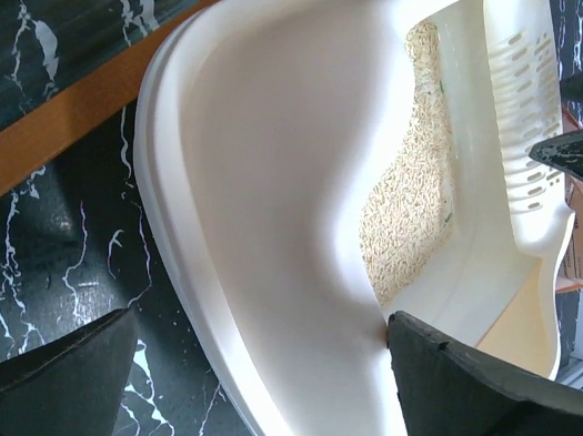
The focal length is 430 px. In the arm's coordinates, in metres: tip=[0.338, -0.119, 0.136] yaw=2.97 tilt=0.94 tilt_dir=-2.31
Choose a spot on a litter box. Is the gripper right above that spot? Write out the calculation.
Litter box: pixel (275, 99)
Where the gripper would land: (208, 302)
Error right in the picture ≈ 0.001 m
Error up in the picture ≈ 0.072 m
Picture right, in the arm's axes = (cos(yaw), sin(yaw)) = (cos(2.97), sin(2.97)) = (-0.985, 0.171)
Picture up, in the arm's axes = (-sin(yaw), cos(yaw)) = (-0.171, -0.985)
Move = error right × picture right + error up × picture up = 0.001 × (-0.985, 0.171) + 0.072 × (-0.171, -0.985) = (-0.013, -0.071) m
New position = tip + move = (0.338, -0.119) + (-0.013, -0.071) = (0.325, -0.190) m
Distance to move = √((-0.013)² + (-0.071)²) = 0.072 m
Lined up (within 0.02 m)? 0.072 ≥ 0.02, so no
